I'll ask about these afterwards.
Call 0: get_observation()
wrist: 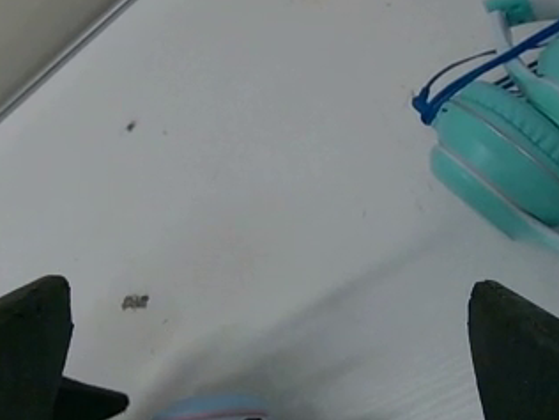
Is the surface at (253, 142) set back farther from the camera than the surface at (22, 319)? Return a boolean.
True

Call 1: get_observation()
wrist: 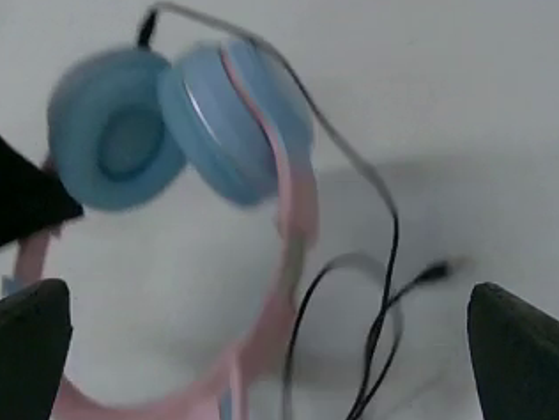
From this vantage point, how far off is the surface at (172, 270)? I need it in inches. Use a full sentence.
The surface at (172, 270) sits 20.2 inches from the camera.

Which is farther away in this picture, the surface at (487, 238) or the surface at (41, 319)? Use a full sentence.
From the camera's viewpoint, the farther of the surface at (487, 238) and the surface at (41, 319) is the surface at (487, 238).

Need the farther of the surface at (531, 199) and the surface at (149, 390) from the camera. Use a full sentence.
Comparing how far the surface at (531, 199) and the surface at (149, 390) are from the camera, the farther is the surface at (149, 390).

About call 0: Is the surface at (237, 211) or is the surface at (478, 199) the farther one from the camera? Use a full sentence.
Comparing the surface at (478, 199) and the surface at (237, 211), the more distant object is the surface at (237, 211).

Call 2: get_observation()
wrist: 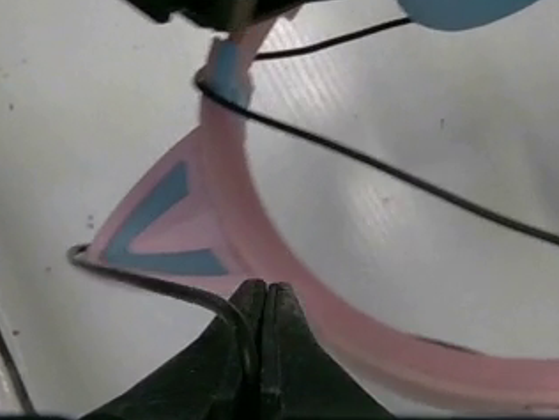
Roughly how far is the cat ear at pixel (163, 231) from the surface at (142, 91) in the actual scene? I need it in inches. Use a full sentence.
The distance separating the cat ear at pixel (163, 231) and the surface at (142, 91) is roughly 10.4 inches.

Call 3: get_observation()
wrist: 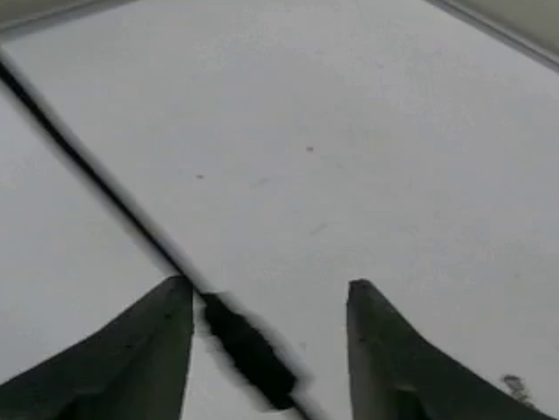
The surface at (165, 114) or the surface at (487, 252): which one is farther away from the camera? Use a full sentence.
For the surface at (165, 114) versus the surface at (487, 252), the deeper object is the surface at (165, 114).

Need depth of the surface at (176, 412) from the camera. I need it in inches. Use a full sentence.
The depth of the surface at (176, 412) is 5.1 inches.

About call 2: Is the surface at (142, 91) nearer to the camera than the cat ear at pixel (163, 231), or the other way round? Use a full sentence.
Out of the cat ear at pixel (163, 231) and the surface at (142, 91), closest to the camera is the cat ear at pixel (163, 231).

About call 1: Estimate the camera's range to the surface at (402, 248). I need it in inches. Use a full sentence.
From the lens, the surface at (402, 248) is about 16.5 inches away.

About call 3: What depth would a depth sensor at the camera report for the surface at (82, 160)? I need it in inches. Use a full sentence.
The camera is separated from the surface at (82, 160) by 20.8 inches.

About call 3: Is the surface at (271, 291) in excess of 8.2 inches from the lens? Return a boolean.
True

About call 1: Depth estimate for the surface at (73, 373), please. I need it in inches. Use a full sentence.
The distance from the camera to the surface at (73, 373) is 20.6 inches.

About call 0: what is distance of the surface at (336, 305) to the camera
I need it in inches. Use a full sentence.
The distance between the lens and the surface at (336, 305) is 16.9 inches.

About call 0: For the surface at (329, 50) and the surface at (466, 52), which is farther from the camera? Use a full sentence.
Of the two, the surface at (329, 50) and the surface at (466, 52), the farther is the surface at (329, 50).

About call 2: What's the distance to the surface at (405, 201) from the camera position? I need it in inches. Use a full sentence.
The surface at (405, 201) lies at roughly 16.4 inches from the camera.

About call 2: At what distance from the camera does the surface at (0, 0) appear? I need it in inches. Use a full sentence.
Seen from the camera, the surface at (0, 0) lies at a depth of 18.3 inches.

